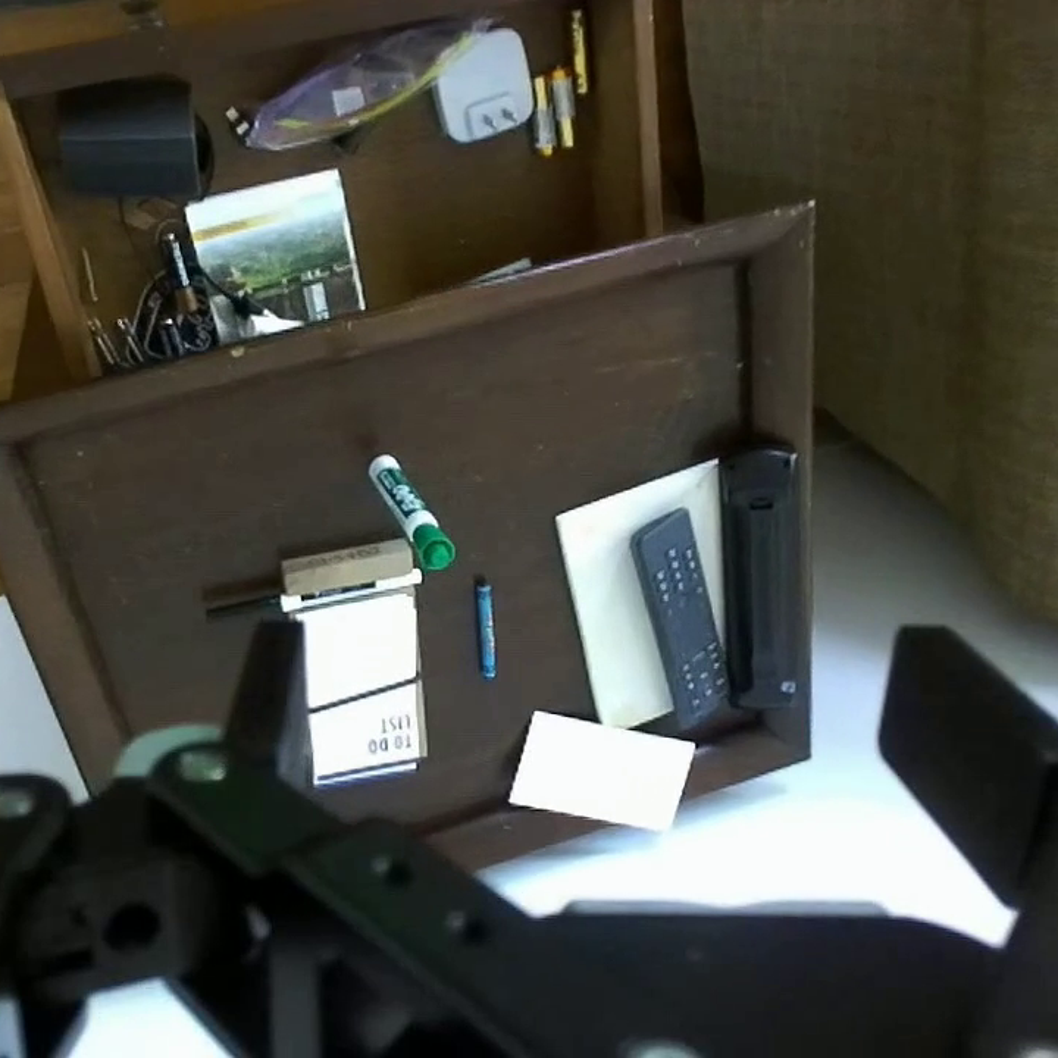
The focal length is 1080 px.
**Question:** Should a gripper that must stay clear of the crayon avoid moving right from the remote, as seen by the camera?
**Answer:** no

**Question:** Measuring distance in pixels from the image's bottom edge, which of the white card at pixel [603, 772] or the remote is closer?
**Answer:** the white card

